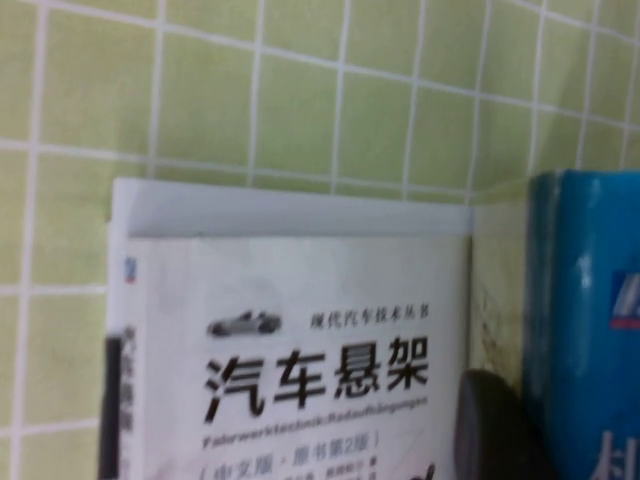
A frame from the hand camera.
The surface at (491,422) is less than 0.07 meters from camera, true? no
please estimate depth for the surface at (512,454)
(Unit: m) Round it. About 0.08 meters.
